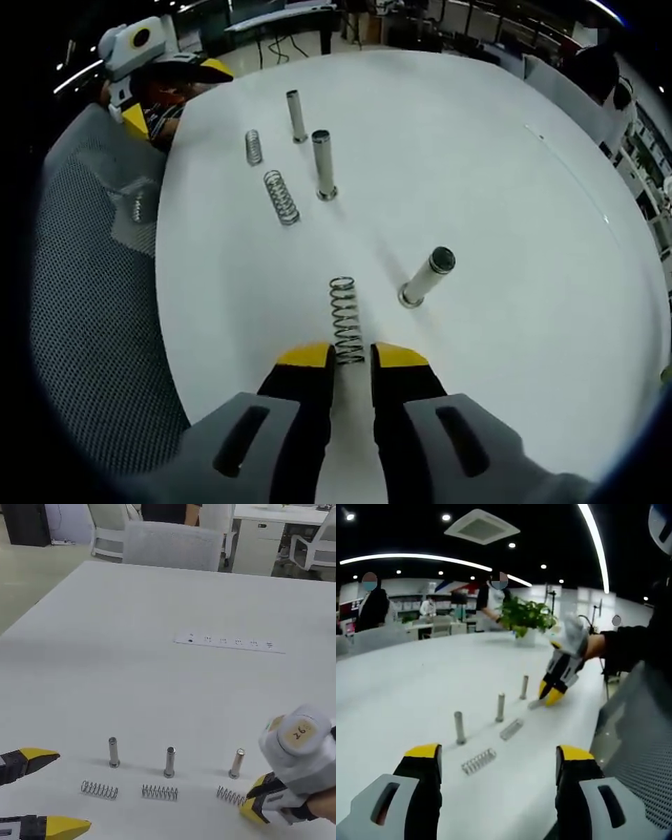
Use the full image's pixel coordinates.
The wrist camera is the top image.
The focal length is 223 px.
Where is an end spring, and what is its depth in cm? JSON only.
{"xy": [345, 319], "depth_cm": 13.0}
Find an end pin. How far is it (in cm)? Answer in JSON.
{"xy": [427, 277], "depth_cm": 9.8}
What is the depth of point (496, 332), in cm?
12.0
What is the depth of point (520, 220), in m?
0.164
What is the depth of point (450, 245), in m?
0.152
